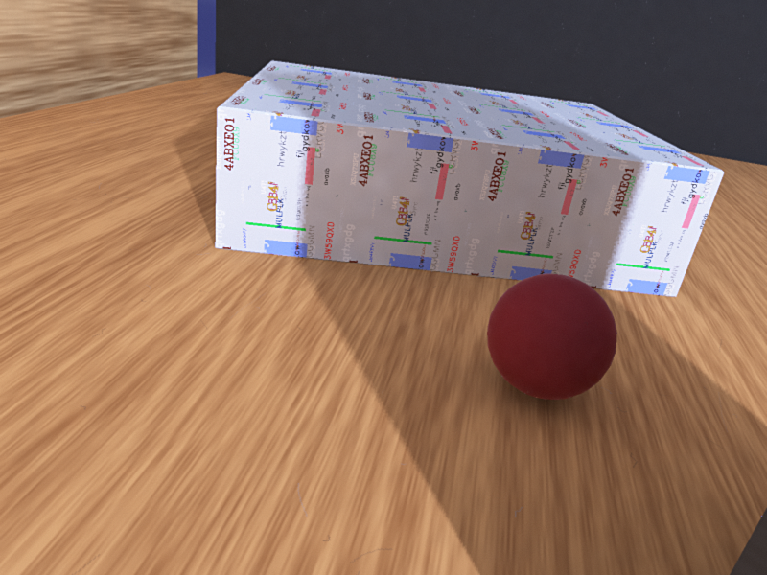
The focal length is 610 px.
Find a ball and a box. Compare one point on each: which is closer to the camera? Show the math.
Ball: pixel (551, 336), depth ≈ 17.5 cm
Box: pixel (453, 181), depth ≈ 25.8 cm
Compare the depths: 17.5 < 25.8
Answer: ball
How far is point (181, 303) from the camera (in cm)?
22.2
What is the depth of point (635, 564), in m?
0.14
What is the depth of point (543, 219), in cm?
26.7
